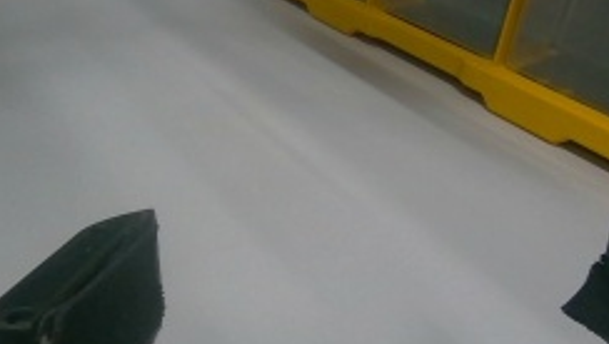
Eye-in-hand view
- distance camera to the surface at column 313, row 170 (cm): 28.0
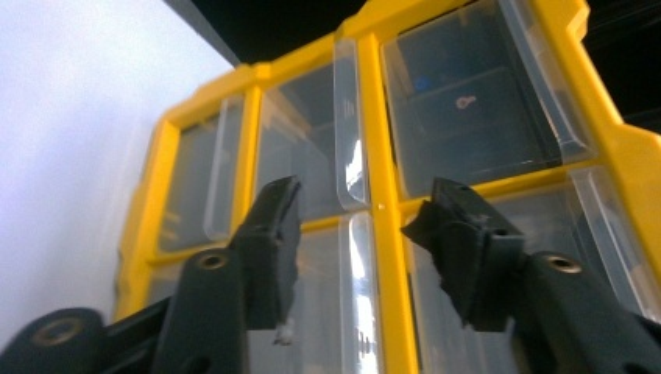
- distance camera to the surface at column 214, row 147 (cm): 26.6
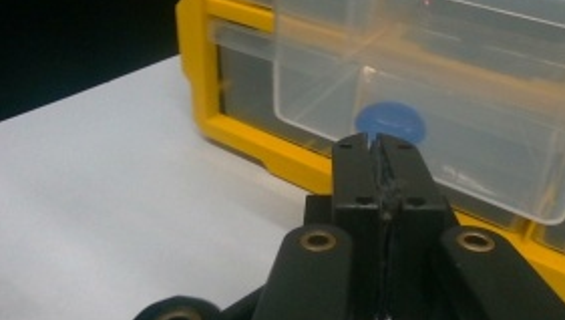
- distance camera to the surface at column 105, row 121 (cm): 38.8
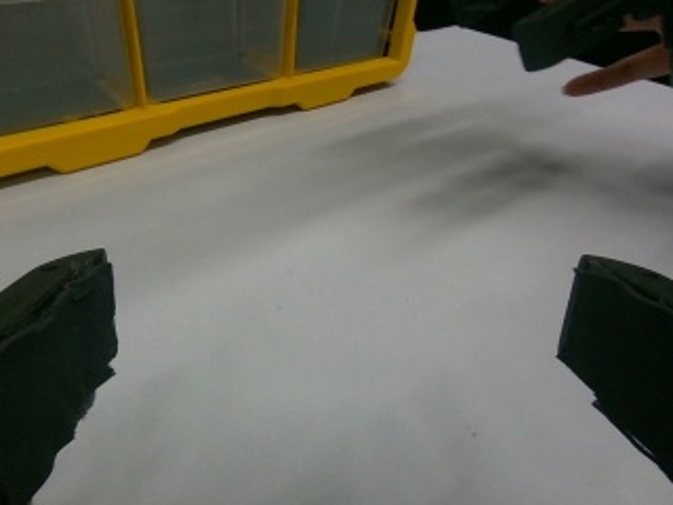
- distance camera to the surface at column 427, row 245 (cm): 24.9
